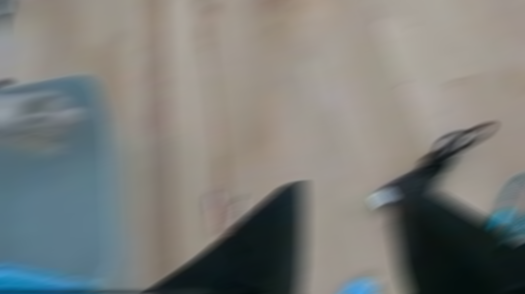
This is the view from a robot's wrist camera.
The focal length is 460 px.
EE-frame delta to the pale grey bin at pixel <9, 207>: 26.5 centimetres to the left; 15.3 centimetres down; 24.4 centimetres forward
